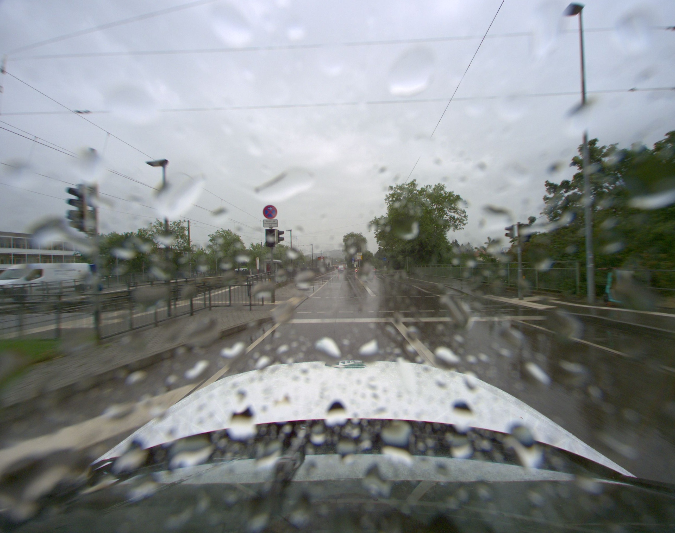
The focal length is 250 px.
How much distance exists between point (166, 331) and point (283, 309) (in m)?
3.72

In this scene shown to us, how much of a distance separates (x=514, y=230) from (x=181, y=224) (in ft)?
169

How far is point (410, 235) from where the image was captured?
3460 centimetres

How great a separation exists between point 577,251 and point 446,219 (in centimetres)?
2387

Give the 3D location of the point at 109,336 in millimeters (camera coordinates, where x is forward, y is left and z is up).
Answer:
(4955, 4561, -1383)

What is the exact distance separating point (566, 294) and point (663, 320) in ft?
14.3

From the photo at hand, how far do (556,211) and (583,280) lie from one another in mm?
9334

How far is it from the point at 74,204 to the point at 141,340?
4139 millimetres

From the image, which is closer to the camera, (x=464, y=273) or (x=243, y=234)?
(x=243, y=234)

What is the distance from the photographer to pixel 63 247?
76.5 metres

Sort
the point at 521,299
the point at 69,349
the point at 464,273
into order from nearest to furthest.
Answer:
the point at 69,349 → the point at 521,299 → the point at 464,273

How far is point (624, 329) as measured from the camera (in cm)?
580

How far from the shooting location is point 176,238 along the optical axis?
46.0 metres

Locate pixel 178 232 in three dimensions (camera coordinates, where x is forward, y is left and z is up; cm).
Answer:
(4557, 2948, 589)

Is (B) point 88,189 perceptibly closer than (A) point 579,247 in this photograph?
Yes

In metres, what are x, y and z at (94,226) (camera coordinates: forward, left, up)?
(6.64, 6.51, 0.99)

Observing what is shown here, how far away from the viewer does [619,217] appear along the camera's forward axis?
8745mm

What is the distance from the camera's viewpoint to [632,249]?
1124 centimetres

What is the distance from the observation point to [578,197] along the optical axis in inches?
647

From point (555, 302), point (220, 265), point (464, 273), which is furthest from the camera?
point (220, 265)

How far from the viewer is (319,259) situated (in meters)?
56.0

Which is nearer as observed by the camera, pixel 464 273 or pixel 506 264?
pixel 506 264

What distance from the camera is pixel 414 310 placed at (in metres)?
8.47
